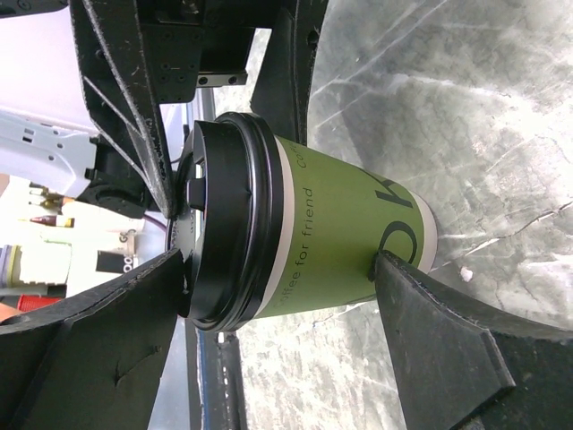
I'd like to know which is nearer the camera: the surface at 76,195 or the surface at 109,43. Tell me briefly.
Answer: The surface at 109,43 is nearer.
From the camera's viewpoint, is the surface at 390,380 closer in than the surface at 312,407?
Answer: Yes
Depth reading at the surface at 335,391? [m] Roughly is fine. Tell me briefly.
Answer: That's 0.23 meters.
Depth reading at the surface at 490,38? [m] Roughly is fine. Tell me briefly.
Answer: It's about 0.17 meters away.
What depth does the camera see the surface at 29,111 at? [m] Roughly is fine. Tell me briefly.
Answer: Close to 0.73 meters.
